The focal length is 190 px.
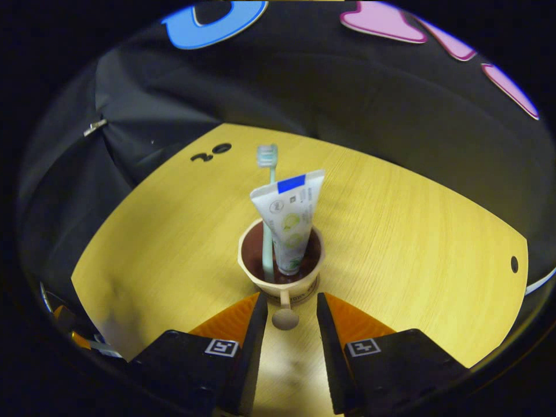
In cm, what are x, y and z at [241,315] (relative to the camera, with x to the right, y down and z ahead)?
(-2.5, 7.9, 10.2)

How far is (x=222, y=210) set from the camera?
32.0 centimetres

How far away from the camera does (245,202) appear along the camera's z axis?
0.327 metres

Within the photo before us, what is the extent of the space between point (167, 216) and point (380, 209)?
401 millimetres

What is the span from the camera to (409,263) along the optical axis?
0.214 metres

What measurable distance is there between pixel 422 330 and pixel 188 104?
818 millimetres

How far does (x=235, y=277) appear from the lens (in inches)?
9.18

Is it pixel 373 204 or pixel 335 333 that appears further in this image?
pixel 373 204

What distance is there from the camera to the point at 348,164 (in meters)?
0.373

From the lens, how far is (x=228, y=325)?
0.089 metres

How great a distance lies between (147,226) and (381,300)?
0.431 meters

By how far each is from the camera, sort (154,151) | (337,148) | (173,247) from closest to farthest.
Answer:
(173,247), (337,148), (154,151)

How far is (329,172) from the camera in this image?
36.1cm

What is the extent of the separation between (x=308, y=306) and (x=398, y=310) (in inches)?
4.92

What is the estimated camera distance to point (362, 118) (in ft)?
0.956

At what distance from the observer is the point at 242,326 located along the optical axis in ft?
0.291

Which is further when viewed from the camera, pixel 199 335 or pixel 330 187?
pixel 330 187

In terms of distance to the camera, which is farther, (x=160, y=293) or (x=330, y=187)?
(x=330, y=187)

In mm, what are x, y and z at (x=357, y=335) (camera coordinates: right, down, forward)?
(42, 78, 71)

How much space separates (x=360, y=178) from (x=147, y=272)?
1.454 ft

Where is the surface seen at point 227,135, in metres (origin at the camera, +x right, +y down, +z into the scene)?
(-0.160, -0.258, 0.524)

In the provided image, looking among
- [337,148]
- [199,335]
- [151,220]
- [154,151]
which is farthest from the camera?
[154,151]

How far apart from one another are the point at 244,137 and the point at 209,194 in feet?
0.824
